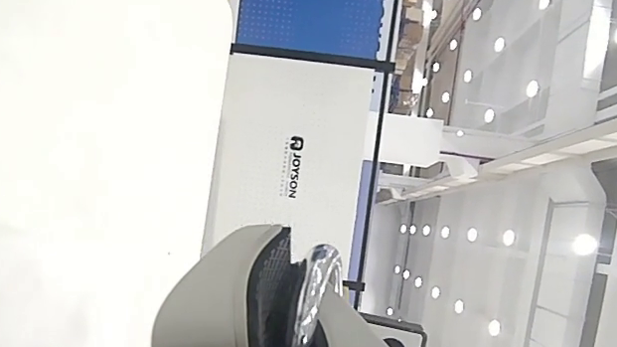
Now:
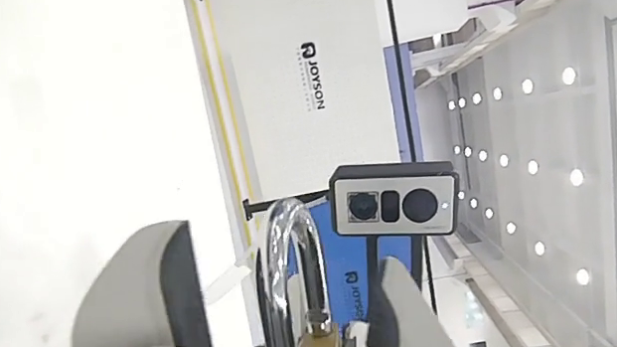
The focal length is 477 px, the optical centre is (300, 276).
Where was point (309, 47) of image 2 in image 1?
[298, 141]
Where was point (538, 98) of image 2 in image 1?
[477, 248]
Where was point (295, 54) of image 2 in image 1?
[284, 143]
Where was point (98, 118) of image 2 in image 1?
[135, 183]
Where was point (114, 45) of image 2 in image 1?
[166, 121]
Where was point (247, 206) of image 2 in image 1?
hidden
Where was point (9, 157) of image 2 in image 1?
[65, 206]
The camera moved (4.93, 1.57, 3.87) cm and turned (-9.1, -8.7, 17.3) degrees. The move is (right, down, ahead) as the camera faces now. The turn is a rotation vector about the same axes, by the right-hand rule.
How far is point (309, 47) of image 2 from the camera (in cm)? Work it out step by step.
In image 1: (298, 141)
Lens distortion: small
Corrected for the turn = (298, 141) rotated by (9.1, 8.7, -17.3) degrees = (317, 51)
Parallax in x = 317 - 309 = 8 px, too small to triangulate
Depth by eye ≈ 277.6 cm
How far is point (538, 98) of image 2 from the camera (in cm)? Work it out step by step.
In image 1: (477, 248)
Lens distortion: small
Corrected for the turn = (477, 248) rotated by (9.1, 8.7, -17.3) degrees = (541, 98)
Parallax in x = 541 - 538 = 3 px, too small to triangulate
Depth by eye ≈ 747.2 cm
